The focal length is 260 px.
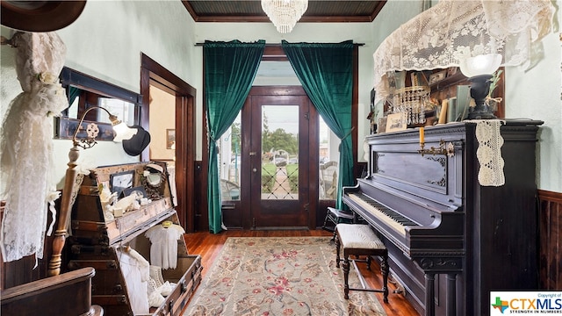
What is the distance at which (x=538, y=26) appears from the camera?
4.49ft

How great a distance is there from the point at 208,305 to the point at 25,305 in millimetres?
1337

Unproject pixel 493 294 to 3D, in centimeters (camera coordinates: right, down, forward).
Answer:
(113, 73, 137)

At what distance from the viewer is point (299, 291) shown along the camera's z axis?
226 centimetres

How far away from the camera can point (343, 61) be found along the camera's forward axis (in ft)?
12.7

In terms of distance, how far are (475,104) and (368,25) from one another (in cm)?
295

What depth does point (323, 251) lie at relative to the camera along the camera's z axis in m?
3.15

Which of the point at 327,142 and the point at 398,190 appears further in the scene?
the point at 327,142

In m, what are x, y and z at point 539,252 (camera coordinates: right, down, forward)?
(1.37, 0.50, 1.37)

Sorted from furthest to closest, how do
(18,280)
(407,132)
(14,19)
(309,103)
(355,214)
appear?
(309,103)
(355,214)
(407,132)
(18,280)
(14,19)

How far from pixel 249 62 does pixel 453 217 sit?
3.32 m

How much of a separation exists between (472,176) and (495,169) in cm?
10

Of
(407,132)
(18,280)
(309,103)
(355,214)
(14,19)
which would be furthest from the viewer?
(309,103)

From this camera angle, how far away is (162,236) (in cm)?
226

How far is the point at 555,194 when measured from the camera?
4.21 feet

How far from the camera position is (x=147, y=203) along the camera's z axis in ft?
6.70

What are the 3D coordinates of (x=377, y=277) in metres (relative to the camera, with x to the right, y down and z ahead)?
(0.94, 1.17, 2.51)

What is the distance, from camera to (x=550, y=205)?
4.32 ft

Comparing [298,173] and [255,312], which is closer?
[255,312]

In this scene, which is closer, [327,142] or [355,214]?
[355,214]

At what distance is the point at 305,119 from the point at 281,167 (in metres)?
0.82

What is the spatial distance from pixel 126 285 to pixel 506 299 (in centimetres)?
212

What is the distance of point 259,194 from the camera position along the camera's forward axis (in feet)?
13.3
